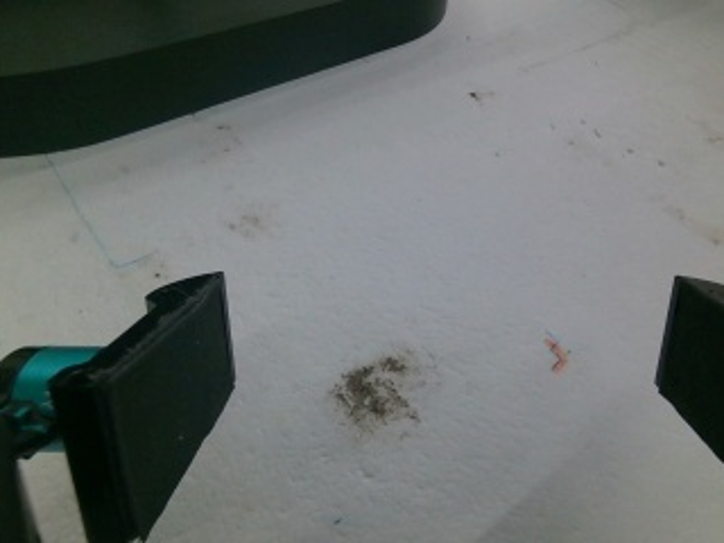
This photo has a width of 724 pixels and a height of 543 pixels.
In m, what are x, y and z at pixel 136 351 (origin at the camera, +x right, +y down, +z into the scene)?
(-0.029, 0.010, 0.066)

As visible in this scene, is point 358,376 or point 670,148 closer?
point 358,376

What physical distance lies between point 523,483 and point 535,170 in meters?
0.127

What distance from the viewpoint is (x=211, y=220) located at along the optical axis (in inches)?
6.78

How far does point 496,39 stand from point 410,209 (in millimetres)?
150

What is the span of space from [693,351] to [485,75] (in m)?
0.196

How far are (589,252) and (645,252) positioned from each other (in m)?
0.023

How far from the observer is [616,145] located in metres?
0.214

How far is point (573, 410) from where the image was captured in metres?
0.135

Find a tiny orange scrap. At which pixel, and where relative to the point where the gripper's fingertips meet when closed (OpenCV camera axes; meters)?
[559,358], offset (0.043, 0.019, 0.032)

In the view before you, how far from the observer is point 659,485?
123 mm

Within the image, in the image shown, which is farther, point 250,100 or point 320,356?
point 250,100

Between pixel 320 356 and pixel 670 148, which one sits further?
pixel 670 148

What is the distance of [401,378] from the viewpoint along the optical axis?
0.139 metres

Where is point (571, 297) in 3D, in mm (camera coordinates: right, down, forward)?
(70, 9, 160)

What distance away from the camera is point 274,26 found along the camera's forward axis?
20.4cm

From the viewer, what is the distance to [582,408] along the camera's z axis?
0.445 ft

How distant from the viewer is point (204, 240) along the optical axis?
0.546ft
